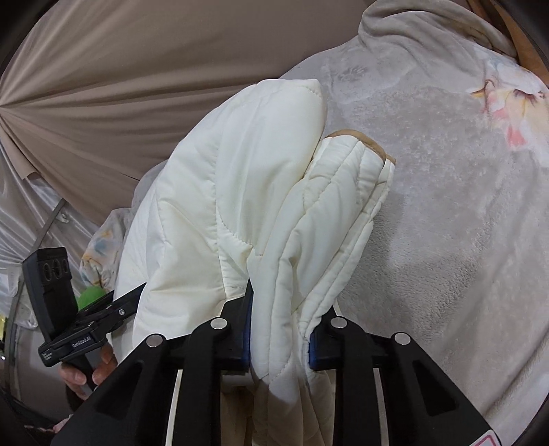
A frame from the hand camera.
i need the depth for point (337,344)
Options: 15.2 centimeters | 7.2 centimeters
7.2 centimeters
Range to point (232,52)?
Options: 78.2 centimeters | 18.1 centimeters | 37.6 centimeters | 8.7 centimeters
37.6 centimeters
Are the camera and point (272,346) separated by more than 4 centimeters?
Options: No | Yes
Yes
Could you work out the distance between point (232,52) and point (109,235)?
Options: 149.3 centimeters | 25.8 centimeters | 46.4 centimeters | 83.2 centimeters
83.2 centimeters
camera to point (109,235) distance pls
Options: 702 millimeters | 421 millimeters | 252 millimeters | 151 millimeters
702 millimeters
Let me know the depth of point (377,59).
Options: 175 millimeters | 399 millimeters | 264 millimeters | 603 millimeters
264 millimeters
